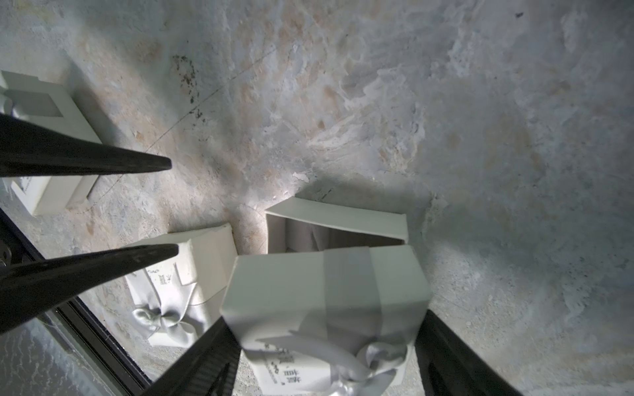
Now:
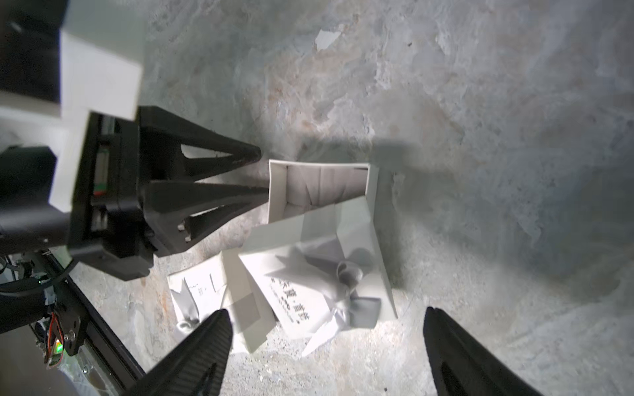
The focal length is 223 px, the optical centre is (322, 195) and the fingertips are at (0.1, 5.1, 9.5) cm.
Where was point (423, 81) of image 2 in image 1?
[518, 83]
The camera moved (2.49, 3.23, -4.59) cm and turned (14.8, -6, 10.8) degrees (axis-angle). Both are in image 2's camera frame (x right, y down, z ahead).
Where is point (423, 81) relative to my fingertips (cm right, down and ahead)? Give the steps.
Same point in image 1: (518, 83)
Lens distortion: small
Corrected for the turn = (518, 83) rotated by (-14.8, 6, -10.8) degrees = (518, 106)
Shift in x = 518 − 423 = 95 px
Pixels from centre = 518 − 322 = 196 px
Depth = (focal length × move right − pixels from centre × move ahead) / shift = (223 × 2.49 − 196 × (-4.59)) / 95 = (555.27 − (-899.64)) / 95 = 1454.91 / 95 = 15.3 cm
Right of the camera ≈ 7.0 cm
Down from the camera ≈ -7.4 cm
From the fingertips = (right, down, depth) − fingertips = (7.0, -7.4, 15.3) − (0.1, 5.1, 9.5) = (6.9, -12.5, 5.8) cm
Between the fingers? no
